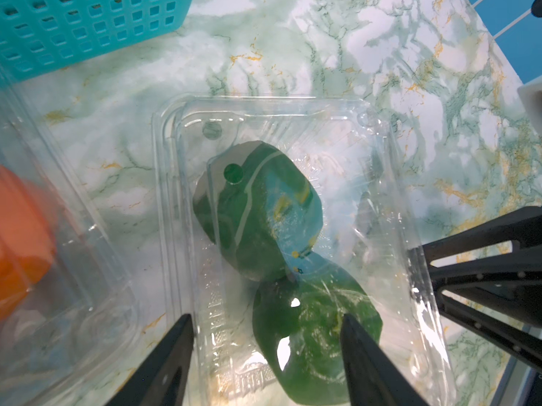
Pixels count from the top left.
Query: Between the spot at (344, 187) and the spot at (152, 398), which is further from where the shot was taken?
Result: the spot at (344, 187)
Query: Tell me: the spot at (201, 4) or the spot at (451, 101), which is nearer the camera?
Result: the spot at (201, 4)
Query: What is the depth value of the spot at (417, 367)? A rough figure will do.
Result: 205 millimetres
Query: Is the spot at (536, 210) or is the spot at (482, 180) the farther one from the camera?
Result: the spot at (482, 180)
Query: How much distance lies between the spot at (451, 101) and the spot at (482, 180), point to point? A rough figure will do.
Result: 89 millimetres
